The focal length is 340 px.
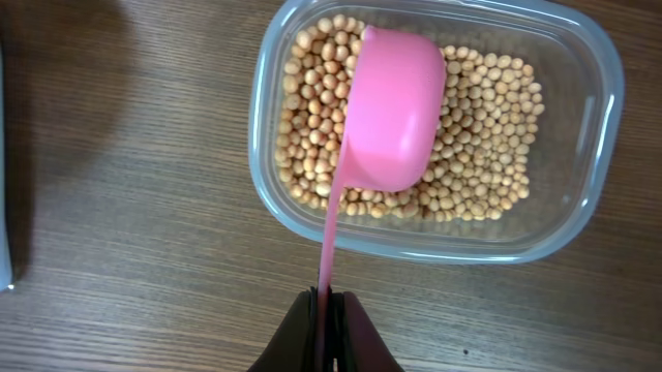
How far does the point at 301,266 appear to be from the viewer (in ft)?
0.748

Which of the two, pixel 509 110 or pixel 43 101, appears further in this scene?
pixel 43 101

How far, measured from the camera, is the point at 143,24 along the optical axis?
0.665 ft

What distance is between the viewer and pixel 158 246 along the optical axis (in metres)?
0.223

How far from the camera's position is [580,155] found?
0.508ft

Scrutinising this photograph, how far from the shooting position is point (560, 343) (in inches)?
9.53

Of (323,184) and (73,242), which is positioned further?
(73,242)

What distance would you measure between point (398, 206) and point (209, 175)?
12.3cm

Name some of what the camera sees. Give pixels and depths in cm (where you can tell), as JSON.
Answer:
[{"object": "beans", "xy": [486, 134], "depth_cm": 18.5}, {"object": "clear tub", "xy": [581, 207]}, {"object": "pink scoop", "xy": [388, 114], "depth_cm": 13.2}]

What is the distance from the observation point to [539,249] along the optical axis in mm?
154

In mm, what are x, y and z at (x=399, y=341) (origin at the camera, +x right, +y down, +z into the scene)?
(52, 111, 238)

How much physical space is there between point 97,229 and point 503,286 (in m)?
0.279

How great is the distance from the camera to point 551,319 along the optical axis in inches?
9.41

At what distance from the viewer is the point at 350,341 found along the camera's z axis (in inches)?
2.54

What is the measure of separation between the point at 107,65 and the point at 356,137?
0.173 m

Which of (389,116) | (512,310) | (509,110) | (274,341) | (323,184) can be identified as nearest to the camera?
(274,341)

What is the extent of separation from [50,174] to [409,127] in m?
0.227

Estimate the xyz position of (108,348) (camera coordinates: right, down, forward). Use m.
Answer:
(-0.154, 0.115, 0.233)
